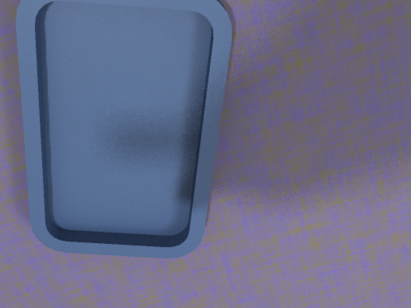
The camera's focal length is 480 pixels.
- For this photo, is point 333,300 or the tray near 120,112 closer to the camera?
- It looks like the tray near 120,112 is nearer.
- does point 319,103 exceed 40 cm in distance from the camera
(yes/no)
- No
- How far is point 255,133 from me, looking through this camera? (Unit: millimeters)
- The camera is 188 mm from point 255,133.
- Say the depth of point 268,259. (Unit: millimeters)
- The depth is 220 mm.
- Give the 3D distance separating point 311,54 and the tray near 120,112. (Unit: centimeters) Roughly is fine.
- Roughly 7 cm in a straight line.
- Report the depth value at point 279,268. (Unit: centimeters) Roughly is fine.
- It's about 22 cm away.
